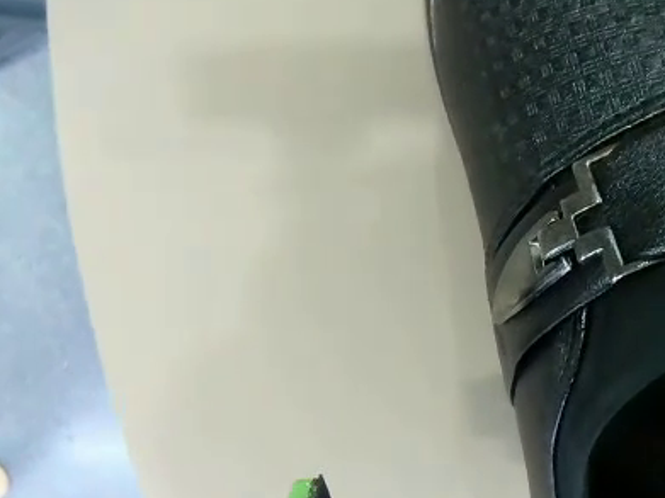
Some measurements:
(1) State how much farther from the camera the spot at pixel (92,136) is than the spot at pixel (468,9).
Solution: 0.053 m.
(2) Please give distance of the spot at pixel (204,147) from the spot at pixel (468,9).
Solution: 0.086 m.
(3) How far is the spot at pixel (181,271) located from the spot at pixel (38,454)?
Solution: 1.513 m.
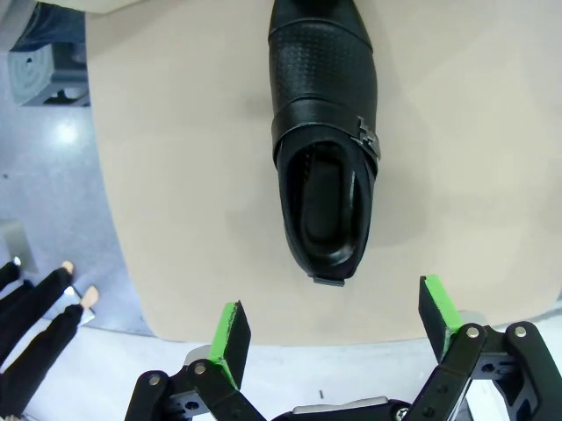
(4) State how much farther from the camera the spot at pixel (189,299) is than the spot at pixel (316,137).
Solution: 0.175 m.
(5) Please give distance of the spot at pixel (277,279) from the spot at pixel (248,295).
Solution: 0.042 m.
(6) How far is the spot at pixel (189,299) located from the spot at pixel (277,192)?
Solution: 0.178 m.
